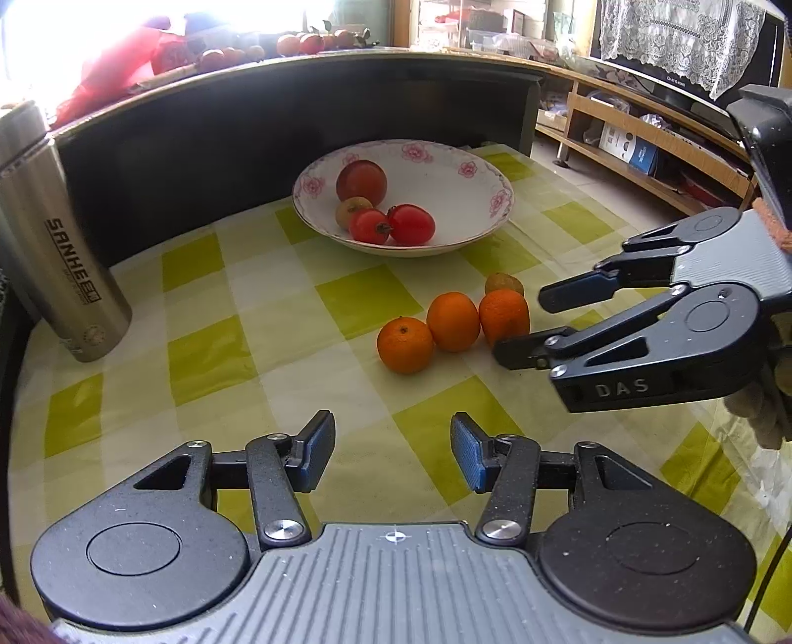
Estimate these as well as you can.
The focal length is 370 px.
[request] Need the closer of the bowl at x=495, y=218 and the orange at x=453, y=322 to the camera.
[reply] Should be the orange.
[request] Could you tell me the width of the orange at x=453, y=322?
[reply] Something like 3.0 centimeters.
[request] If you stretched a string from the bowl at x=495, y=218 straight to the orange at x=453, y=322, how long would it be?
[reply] 11.7 centimeters or so.
